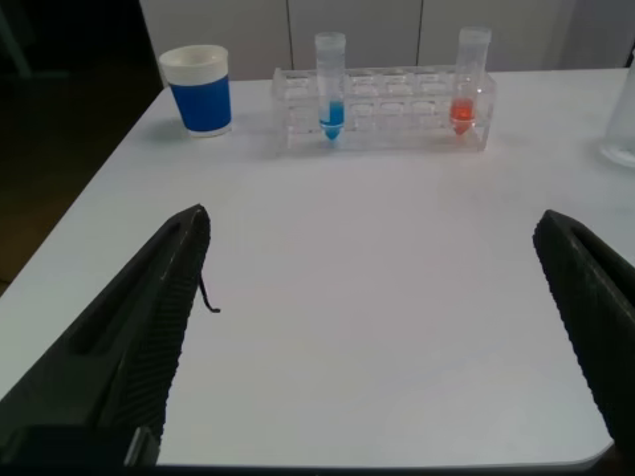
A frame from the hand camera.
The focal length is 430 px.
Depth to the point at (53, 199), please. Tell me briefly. Relative to the camera, the point at (53, 199) sits at a depth of 1811 mm.
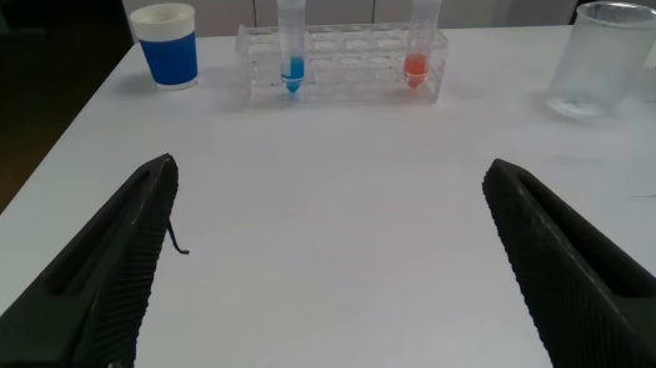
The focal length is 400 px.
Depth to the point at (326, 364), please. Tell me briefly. Relative to the camera, the point at (326, 364) sits at a depth of 249 mm.
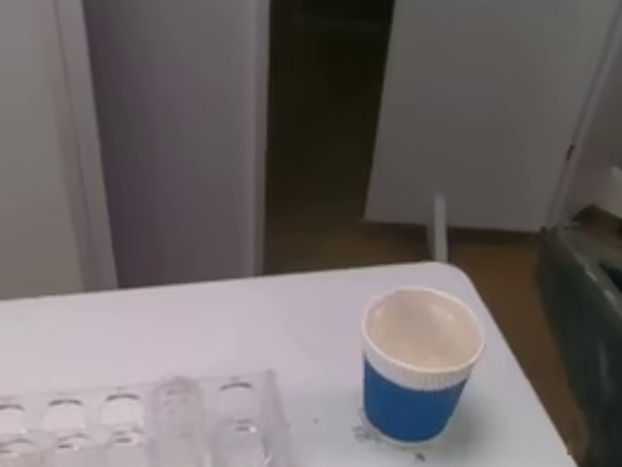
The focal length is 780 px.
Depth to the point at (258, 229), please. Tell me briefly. Relative to the camera, the point at (258, 229) sits at a depth of 1367 mm.
